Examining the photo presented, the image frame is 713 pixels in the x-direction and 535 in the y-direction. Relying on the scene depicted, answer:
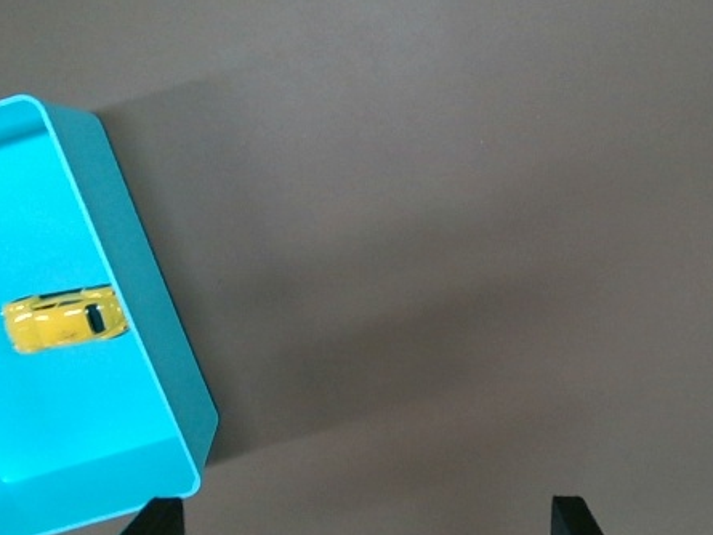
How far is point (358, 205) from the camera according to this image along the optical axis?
0.544 m

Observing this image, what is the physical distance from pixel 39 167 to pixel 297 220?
22.1cm

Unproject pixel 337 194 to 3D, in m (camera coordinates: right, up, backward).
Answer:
(-0.016, 0.063, -0.542)

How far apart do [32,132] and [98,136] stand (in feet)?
0.221

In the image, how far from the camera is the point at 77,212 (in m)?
0.557

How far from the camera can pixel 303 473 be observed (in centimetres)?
60.8

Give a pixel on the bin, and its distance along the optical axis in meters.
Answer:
(140, 268), 0.511 meters

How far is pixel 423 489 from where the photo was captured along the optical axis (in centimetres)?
60.9

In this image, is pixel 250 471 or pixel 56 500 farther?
pixel 250 471

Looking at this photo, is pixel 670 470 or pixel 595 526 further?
pixel 670 470

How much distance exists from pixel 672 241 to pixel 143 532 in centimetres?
52.9

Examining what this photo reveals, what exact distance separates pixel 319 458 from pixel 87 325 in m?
0.243

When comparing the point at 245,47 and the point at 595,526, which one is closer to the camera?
the point at 595,526

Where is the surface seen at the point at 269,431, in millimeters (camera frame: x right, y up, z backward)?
(-81, -157, -599)

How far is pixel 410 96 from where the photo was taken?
1.706 ft

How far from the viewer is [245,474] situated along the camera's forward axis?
2.005 feet

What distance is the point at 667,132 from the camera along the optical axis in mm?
517

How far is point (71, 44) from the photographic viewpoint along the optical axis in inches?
20.54
